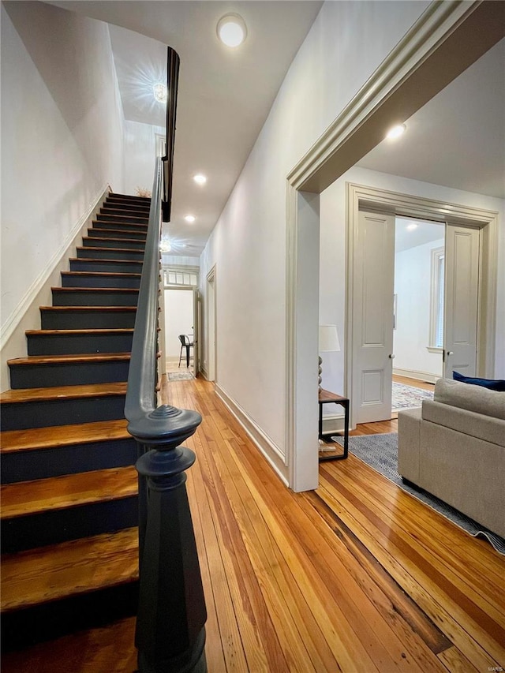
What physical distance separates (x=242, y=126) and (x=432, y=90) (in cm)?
194

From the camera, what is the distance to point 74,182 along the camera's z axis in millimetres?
2812

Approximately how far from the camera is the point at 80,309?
2.08m

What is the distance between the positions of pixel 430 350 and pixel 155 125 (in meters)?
8.03

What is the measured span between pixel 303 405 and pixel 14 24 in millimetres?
3035

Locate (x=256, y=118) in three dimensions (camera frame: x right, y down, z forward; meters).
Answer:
(0.03, -1.93, 2.39)

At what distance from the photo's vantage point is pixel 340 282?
117 inches

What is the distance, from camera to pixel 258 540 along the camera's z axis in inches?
59.3

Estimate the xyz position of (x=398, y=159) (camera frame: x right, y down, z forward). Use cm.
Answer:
(153, -185, 281)

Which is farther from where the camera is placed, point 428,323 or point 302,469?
point 428,323

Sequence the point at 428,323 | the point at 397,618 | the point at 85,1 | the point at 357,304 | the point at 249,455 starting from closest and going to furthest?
the point at 397,618 < the point at 85,1 < the point at 249,455 < the point at 357,304 < the point at 428,323

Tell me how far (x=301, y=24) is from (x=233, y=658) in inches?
122

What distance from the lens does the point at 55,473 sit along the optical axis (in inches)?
51.6

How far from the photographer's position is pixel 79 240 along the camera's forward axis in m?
2.89

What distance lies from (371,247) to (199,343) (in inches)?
183

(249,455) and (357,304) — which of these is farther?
(357,304)

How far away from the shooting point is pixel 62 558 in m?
1.08

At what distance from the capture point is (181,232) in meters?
5.27

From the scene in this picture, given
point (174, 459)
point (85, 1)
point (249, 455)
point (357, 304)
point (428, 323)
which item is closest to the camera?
point (174, 459)

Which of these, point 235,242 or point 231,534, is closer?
point 231,534

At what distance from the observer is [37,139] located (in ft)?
6.51

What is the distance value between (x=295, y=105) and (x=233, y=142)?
110cm

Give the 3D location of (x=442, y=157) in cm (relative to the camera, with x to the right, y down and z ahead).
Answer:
(196, -185, 278)
